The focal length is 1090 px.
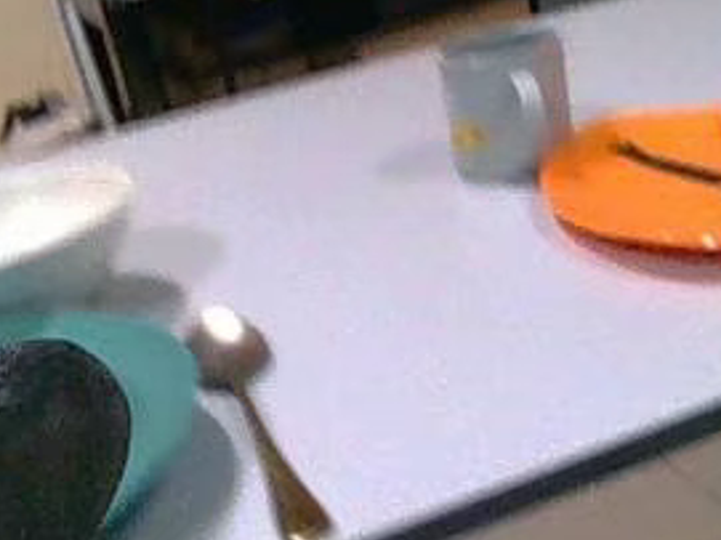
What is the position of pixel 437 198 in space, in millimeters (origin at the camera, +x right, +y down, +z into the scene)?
(45, -40, 641)

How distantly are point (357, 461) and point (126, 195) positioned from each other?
0.228 meters

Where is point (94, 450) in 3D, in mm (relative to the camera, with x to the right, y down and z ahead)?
(-23, 16, 95)

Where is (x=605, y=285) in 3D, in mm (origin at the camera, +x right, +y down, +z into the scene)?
(111, 8, 492)

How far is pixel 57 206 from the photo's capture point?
2.013 feet

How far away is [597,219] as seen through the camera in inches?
21.44

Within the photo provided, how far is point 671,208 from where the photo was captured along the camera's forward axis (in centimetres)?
55.0

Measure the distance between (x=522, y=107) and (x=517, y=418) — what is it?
0.843ft

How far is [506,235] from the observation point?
568mm

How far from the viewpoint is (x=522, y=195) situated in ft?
2.028

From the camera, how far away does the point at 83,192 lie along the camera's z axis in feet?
1.988

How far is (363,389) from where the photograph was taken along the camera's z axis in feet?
1.466

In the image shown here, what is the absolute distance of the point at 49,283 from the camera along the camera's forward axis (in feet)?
1.694

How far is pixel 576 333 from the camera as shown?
459mm

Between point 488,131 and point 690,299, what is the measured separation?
0.660 ft

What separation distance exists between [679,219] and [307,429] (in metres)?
0.228
